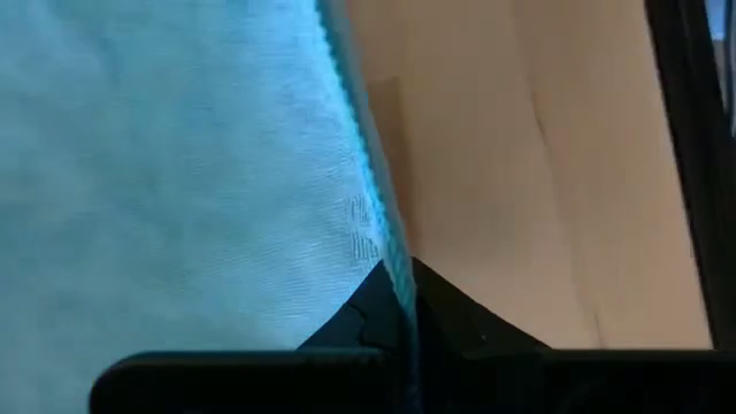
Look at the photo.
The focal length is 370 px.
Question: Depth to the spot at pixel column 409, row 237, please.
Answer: About 16.8 centimetres

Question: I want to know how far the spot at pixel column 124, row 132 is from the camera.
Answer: About 16.0 centimetres

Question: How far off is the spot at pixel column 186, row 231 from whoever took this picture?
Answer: About 16.4 centimetres

